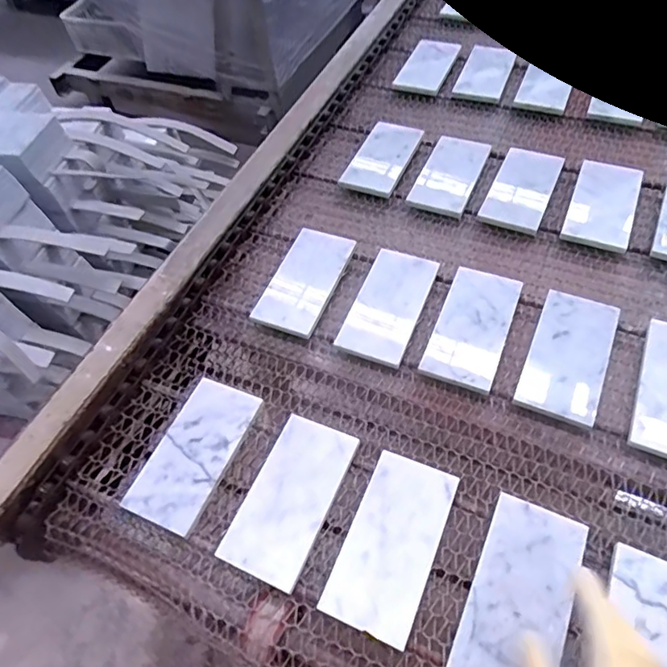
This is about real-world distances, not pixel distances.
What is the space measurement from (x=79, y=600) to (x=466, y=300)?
3.573ft

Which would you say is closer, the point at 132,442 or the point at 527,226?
the point at 132,442

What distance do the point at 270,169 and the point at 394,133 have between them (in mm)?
203

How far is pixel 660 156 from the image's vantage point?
788 mm

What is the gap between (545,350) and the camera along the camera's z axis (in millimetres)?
578

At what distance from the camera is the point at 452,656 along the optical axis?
0.416 m

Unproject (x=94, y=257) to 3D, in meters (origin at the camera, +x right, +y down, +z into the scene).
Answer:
(-0.574, -0.183, 1.281)

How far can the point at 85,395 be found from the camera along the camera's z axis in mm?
585

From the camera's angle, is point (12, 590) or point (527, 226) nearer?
point (527, 226)

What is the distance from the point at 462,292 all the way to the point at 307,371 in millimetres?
207

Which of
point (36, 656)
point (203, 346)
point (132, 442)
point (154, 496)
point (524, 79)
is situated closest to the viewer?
point (154, 496)

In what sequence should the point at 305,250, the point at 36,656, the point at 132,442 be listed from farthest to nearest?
the point at 36,656 > the point at 305,250 > the point at 132,442

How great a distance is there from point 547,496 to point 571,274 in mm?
295

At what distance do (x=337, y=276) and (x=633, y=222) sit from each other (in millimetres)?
398

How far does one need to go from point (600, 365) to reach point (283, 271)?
1.255 ft

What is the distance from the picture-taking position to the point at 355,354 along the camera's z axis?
0.600m

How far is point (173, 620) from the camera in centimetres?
112.0

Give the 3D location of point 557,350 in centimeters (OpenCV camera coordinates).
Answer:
(24.2, 1.8, 57.6)

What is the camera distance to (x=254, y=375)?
605 millimetres

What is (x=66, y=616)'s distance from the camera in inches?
45.07

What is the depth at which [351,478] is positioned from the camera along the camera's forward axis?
1.716ft

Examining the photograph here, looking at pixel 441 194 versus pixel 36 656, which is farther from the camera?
pixel 36 656

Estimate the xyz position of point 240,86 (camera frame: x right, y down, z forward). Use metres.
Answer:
(-0.377, -1.000, 2.157)
